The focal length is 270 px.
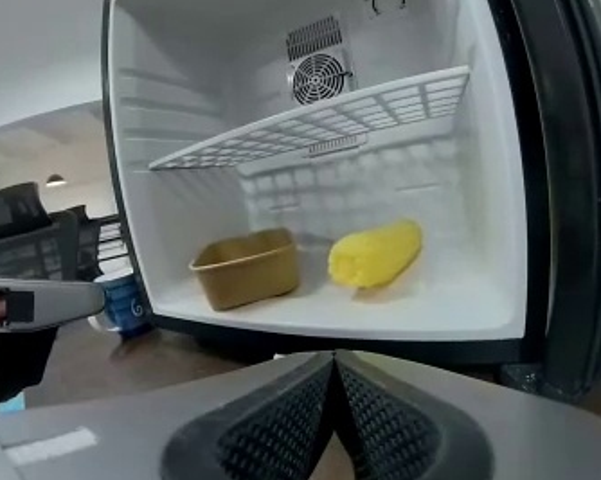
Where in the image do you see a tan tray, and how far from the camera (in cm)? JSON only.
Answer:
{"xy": [249, 268], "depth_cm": 26.5}

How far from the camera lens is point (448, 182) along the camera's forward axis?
0.315 m

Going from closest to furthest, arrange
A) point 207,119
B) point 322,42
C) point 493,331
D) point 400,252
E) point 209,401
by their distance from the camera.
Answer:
1. point 209,401
2. point 493,331
3. point 400,252
4. point 322,42
5. point 207,119

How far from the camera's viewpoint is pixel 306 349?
0.222 metres

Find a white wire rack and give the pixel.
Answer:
(317,133)

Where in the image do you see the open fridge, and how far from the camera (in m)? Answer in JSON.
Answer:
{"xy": [479, 72], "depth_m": 0.128}

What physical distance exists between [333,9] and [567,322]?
45.8 cm

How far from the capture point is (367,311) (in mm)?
216

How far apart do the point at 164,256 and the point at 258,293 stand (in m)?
0.153

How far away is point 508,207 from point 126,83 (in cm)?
42.1

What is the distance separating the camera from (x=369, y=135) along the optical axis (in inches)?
13.97

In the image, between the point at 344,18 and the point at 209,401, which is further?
the point at 344,18

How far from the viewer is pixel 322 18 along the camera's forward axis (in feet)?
1.090

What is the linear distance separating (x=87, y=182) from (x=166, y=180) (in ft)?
13.120

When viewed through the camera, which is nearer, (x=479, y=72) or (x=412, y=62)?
(x=479, y=72)

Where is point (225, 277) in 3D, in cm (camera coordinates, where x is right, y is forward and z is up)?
(-7.3, 26.4, -3.7)

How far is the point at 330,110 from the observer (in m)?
0.208

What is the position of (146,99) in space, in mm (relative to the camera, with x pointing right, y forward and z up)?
(-210, 315, 181)

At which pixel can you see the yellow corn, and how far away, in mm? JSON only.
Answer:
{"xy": [375, 252], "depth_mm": 224}

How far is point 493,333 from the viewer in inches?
5.83

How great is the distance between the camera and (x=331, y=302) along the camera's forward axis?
0.810 ft
